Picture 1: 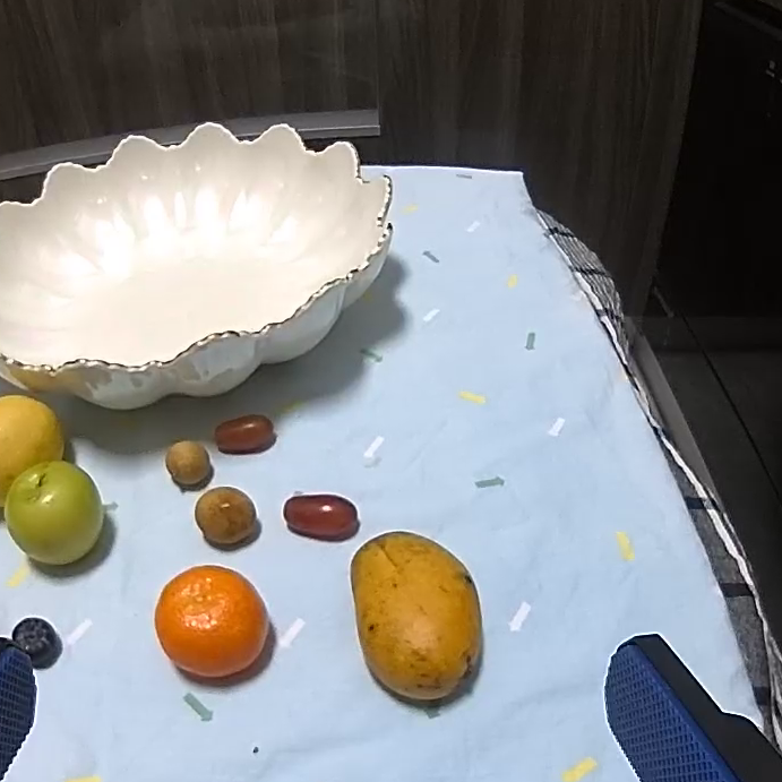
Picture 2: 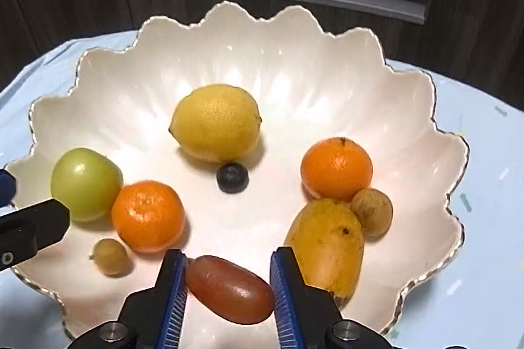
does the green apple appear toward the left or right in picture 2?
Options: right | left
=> left
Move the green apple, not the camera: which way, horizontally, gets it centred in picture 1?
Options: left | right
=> right
